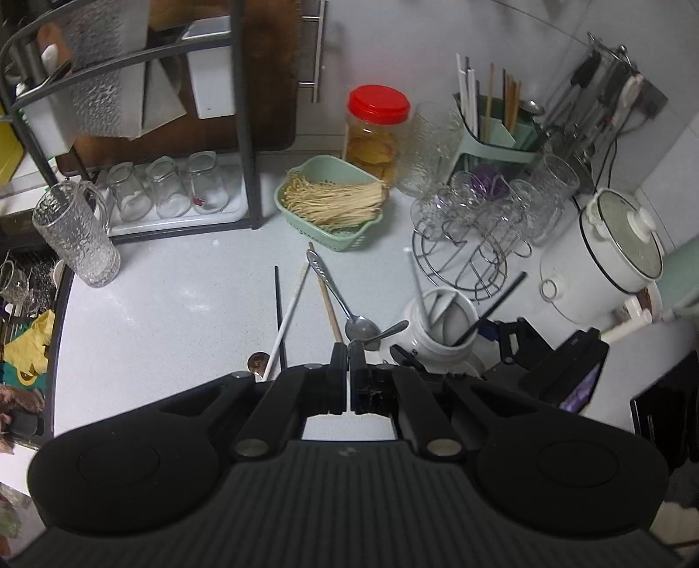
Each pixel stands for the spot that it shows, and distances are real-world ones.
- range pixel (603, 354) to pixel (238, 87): 0.40 meters
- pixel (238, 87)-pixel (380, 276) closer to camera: Pixel (238, 87)
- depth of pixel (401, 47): 0.41 meters
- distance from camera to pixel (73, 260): 0.33 meters
